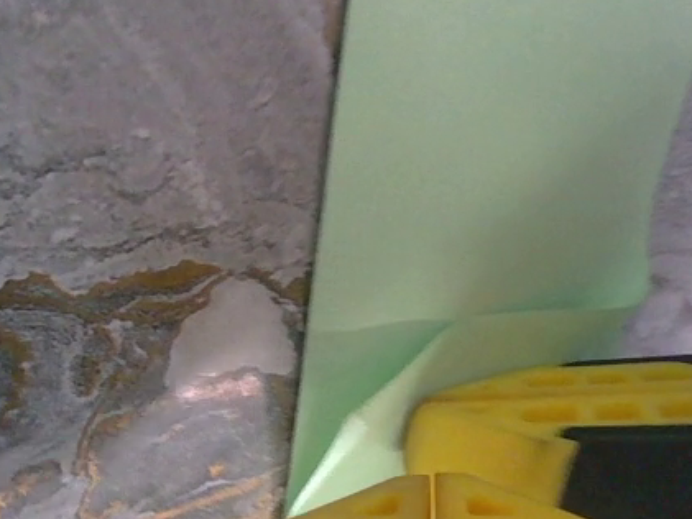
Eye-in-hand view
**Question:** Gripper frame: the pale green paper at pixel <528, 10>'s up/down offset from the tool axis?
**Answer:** 6.4 centimeters up

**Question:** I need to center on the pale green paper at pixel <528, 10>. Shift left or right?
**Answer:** right

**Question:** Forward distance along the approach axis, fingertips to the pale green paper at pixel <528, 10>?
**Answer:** approx. 5.3 centimeters

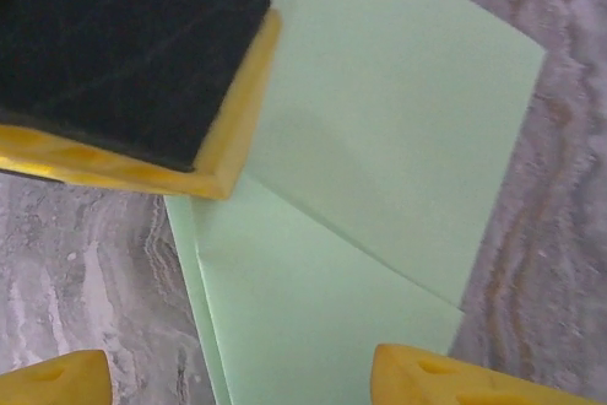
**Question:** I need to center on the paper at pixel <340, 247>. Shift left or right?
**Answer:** right

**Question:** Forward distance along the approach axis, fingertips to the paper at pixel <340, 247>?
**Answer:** approx. 5.2 centimeters

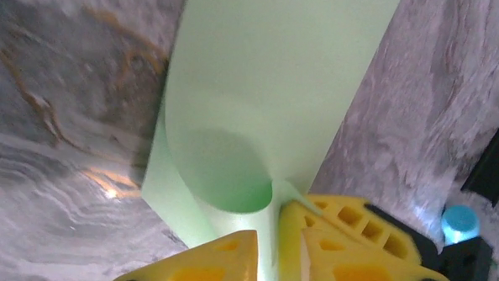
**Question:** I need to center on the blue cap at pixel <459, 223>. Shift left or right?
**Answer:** right

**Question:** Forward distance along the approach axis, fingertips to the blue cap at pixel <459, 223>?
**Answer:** approx. 24.8 centimeters

